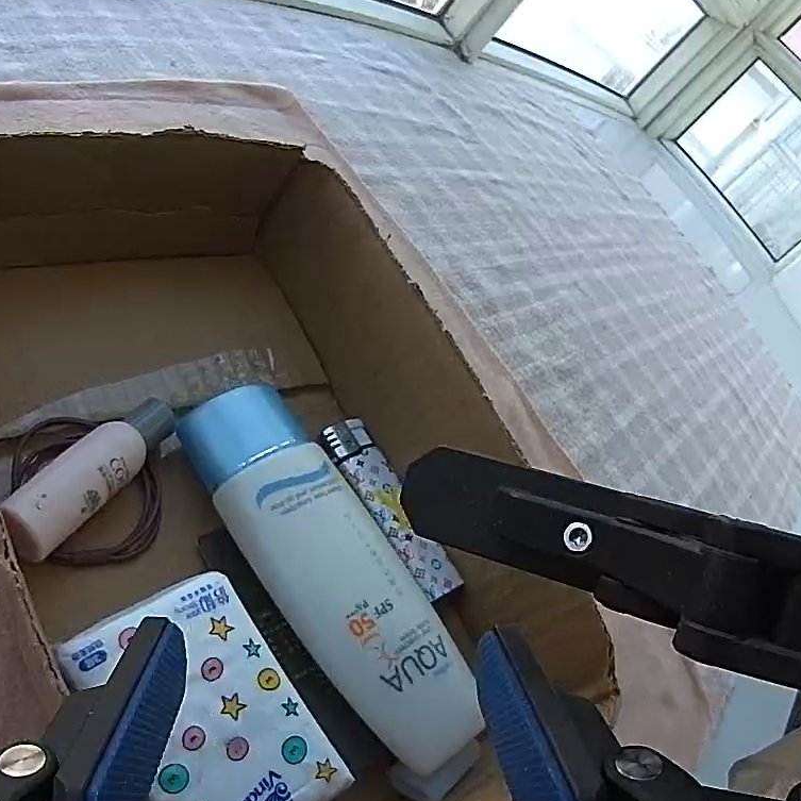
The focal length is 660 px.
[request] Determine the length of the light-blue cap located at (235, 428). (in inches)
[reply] 1.5 inches
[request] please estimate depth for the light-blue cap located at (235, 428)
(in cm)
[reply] 22.0 centimeters
